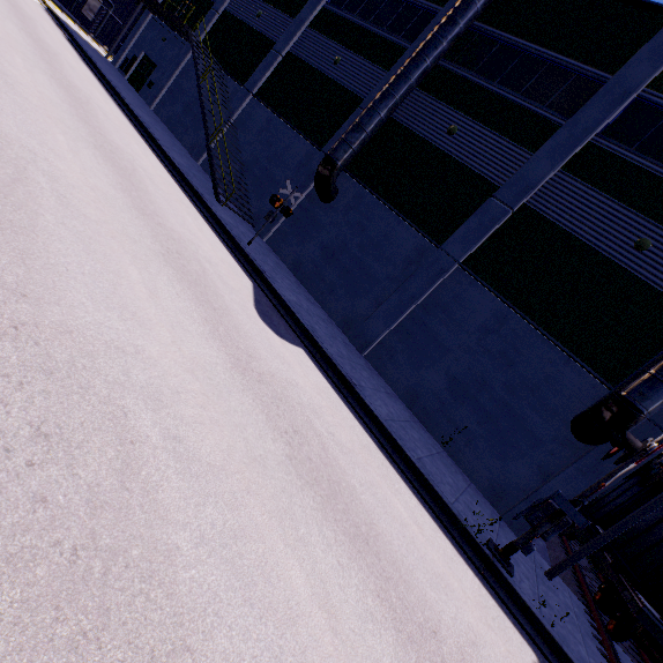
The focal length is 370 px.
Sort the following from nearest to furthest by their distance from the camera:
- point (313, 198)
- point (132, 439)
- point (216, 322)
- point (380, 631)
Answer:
point (132, 439) < point (380, 631) < point (216, 322) < point (313, 198)

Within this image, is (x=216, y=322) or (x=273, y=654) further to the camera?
(x=216, y=322)

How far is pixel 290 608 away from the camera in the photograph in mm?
3264

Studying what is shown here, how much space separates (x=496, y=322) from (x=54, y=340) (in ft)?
41.3

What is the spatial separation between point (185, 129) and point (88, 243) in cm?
2202

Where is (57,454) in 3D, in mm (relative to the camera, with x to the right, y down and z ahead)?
(-2100, 944, 2711)

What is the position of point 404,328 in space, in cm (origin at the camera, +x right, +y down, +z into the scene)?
(279, -8, 1431)

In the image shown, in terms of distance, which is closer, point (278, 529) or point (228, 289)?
point (278, 529)

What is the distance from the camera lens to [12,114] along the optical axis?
23.3ft

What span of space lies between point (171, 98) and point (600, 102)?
963 inches

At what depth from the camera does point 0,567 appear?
197 cm

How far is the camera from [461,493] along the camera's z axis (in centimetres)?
999

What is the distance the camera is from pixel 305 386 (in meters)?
7.98

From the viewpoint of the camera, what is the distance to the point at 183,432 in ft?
13.0

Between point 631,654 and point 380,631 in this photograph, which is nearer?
point 380,631

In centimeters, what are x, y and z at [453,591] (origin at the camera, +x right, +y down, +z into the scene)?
(197, 424, 592)

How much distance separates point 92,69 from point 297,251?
1584 cm

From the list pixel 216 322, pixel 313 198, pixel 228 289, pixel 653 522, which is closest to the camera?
pixel 216 322

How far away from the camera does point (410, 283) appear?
1441 centimetres

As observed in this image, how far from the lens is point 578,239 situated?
1247cm

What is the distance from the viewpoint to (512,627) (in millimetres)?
6590

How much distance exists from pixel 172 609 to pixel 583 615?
1242 centimetres

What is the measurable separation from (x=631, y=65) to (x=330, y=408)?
1501cm
